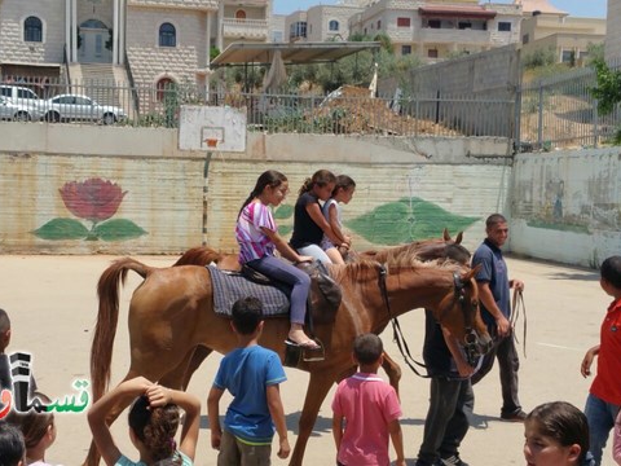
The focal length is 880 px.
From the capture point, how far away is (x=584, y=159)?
24.0 meters

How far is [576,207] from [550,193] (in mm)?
1357

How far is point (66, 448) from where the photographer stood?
681 cm

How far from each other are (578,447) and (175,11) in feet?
165

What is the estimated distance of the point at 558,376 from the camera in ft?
33.0

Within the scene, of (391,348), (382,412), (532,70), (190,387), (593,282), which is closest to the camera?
(382,412)

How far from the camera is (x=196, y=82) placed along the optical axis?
5121 centimetres

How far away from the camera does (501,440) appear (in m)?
7.52

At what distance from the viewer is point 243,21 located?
7575cm

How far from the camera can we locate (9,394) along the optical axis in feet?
13.5

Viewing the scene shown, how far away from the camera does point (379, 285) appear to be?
7244mm

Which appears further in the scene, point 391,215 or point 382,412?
point 391,215

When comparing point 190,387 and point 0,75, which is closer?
point 190,387

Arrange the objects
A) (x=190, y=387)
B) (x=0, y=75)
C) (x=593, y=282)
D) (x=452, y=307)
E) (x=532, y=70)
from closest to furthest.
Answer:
(x=452, y=307) → (x=190, y=387) → (x=593, y=282) → (x=0, y=75) → (x=532, y=70)

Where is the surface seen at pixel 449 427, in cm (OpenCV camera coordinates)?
(108, 151, 681)

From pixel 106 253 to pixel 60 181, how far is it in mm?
2361

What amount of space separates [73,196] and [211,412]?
64.9 feet

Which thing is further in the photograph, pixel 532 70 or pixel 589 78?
pixel 532 70

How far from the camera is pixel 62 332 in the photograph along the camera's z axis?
12.0m

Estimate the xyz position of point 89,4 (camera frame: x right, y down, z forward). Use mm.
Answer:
(-13153, -13619, 51856)

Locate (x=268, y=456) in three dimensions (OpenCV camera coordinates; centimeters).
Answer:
(-25, 133, 522)

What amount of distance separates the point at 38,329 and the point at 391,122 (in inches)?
652

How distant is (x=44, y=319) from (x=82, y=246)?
37.8 ft
